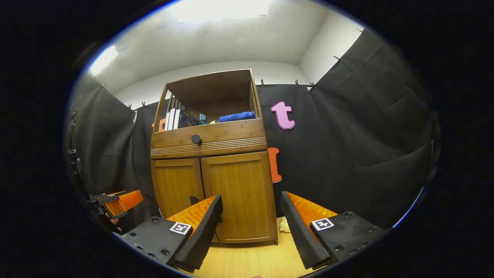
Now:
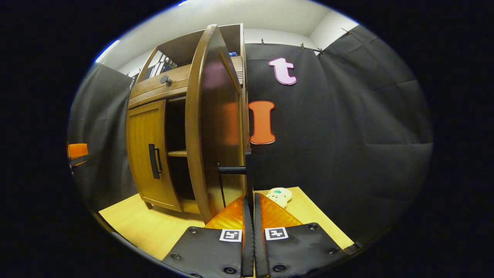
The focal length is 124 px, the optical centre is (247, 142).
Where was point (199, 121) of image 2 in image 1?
moved
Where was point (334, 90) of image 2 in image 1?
[326, 127]
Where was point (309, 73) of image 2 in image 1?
[304, 113]
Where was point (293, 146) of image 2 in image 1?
[297, 180]
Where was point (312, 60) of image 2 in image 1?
[306, 98]
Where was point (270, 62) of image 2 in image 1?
[272, 108]
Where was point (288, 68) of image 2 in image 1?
[287, 112]
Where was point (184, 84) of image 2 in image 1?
[217, 146]
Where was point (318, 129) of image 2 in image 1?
[316, 163]
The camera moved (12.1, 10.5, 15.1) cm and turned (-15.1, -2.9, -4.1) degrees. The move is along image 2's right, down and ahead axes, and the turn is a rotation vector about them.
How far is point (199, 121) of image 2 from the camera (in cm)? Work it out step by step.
Match in image 1: it moved, so can't triangulate
Estimated depth: about 9.1 cm
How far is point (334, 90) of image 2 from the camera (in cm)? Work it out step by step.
Match in image 1: (326, 127)
Lens distortion: too large to triangulate
Estimated depth: about 67.7 cm
